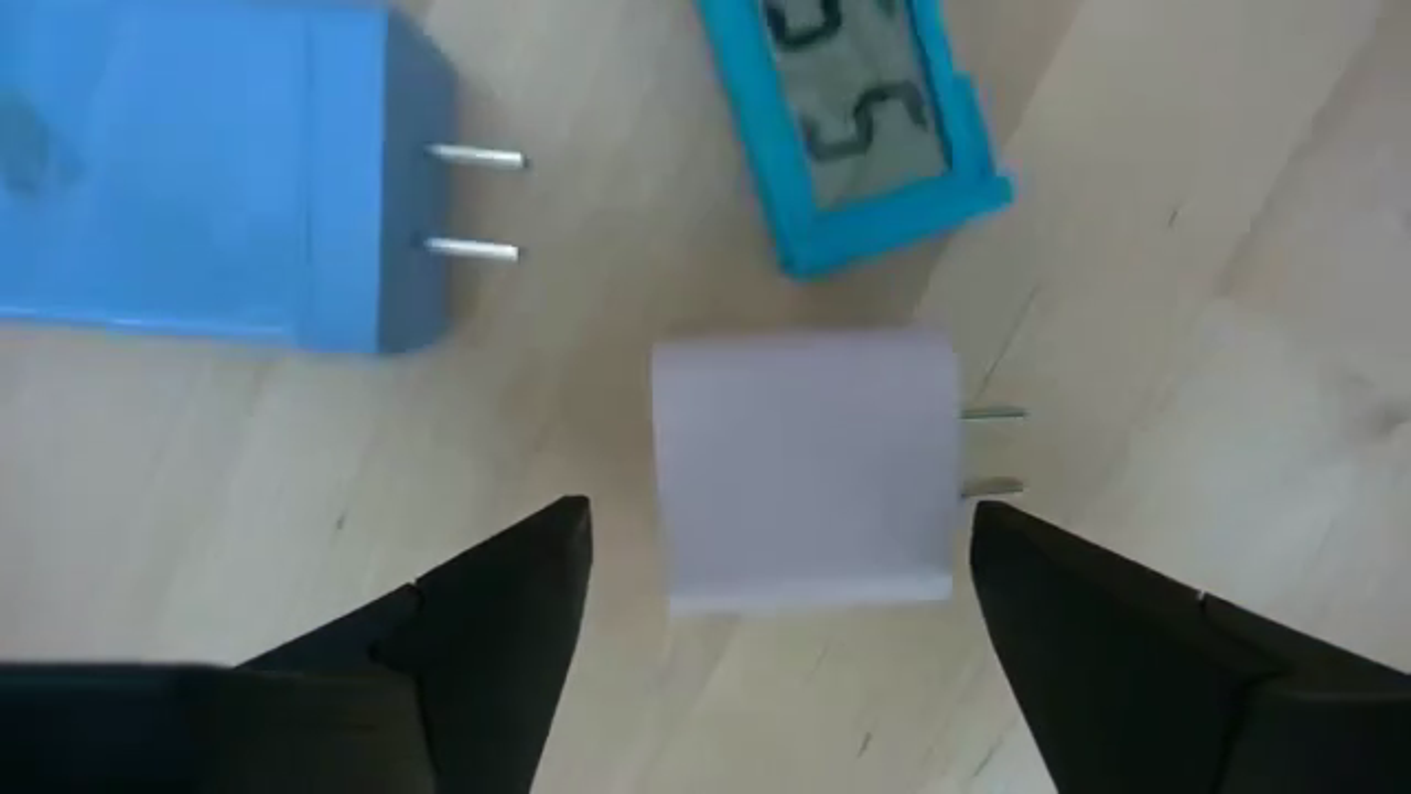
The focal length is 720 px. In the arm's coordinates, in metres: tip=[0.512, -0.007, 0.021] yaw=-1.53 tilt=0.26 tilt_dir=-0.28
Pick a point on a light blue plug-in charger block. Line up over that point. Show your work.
Light blue plug-in charger block: pixel (223, 184)
Spot straight below the gripper: (760, 500)
Error right in the picture ≈ -0.073 m
Error up in the picture ≈ 0.049 m
Picture right, in the arm's axes = (cos(yaw), sin(yaw)) = (cos(-1.53), sin(-1.53)) = (0.041, -0.999)
Picture up, in the arm's axes = (-sin(yaw), cos(yaw)) = (0.999, 0.041)
Move = error right × picture right + error up × picture up = -0.073 × (0.041, -0.999) + 0.049 × (0.999, 0.041) = (0.046, 0.075) m
Goal = tip + move = (0.512, -0.007) + (0.046, 0.075) = (0.558, 0.068) m
Distance to move = √(0.046² + 0.075²) = 0.088 m
Lined up before moving (within 0.02 m)? 0.088 ≥ 0.02, so no
